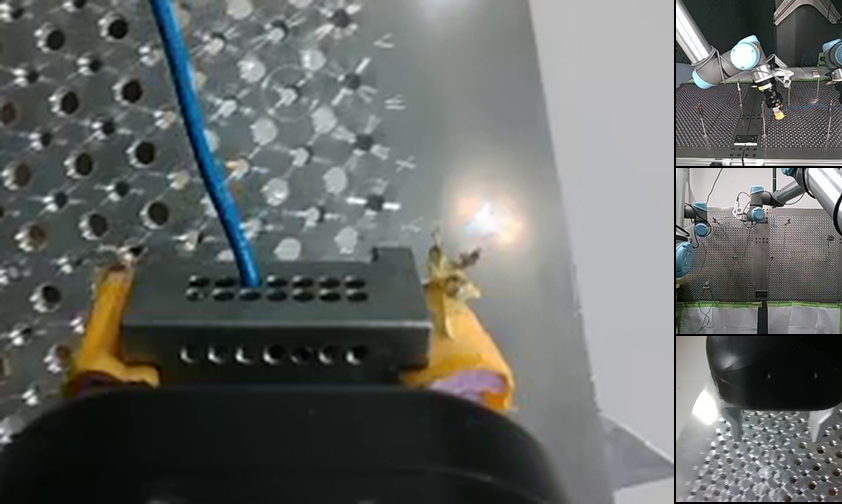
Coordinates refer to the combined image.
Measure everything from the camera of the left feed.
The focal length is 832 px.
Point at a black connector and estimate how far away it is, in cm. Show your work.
Pixel: (271, 304)
Edges: (123, 315), (427, 315)
Size in the image = 427 − 123 = 304 px
Actual size ≈ 4.1 cm
Distance from the camera = focal length × actual size / size in the image = 832 × 4.1 / 304 = 11.2 cm
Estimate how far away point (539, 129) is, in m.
0.28
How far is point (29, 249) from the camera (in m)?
0.27
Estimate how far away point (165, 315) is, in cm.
11.3
